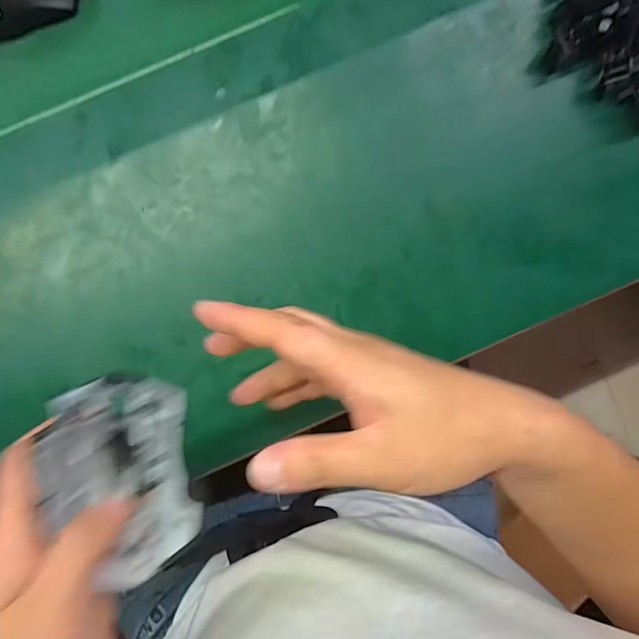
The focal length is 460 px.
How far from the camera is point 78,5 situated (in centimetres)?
35.8

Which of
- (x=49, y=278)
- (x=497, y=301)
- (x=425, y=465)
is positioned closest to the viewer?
(x=425, y=465)

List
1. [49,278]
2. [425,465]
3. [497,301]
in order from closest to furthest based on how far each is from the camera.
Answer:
[425,465]
[49,278]
[497,301]

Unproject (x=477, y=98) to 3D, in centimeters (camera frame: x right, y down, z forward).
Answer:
(12.1, -16.9, 39.4)

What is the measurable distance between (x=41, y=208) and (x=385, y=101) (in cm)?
27.4

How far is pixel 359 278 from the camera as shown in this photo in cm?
38.3

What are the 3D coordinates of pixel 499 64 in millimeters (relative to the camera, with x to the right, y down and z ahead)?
(137, -194, 397)

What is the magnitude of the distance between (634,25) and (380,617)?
1.455 ft

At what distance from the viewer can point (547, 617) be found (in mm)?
243

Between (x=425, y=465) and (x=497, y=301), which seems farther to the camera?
(x=497, y=301)

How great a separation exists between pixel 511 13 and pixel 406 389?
33.5 centimetres

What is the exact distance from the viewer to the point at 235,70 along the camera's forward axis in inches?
14.49

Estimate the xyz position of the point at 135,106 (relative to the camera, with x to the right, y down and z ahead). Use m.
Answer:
(-0.139, -0.156, 0.357)

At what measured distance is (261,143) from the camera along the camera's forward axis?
372 mm

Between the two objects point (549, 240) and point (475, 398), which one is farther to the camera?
point (549, 240)

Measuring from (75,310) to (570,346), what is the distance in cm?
110.9

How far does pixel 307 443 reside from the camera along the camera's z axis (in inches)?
8.74

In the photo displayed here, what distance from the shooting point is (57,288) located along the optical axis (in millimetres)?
350

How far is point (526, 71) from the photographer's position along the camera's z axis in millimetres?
403

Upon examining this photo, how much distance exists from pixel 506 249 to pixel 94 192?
32.8 centimetres

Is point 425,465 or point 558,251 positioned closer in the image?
point 425,465

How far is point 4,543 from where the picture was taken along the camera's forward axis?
0.644 feet

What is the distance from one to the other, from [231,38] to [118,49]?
0.286 ft
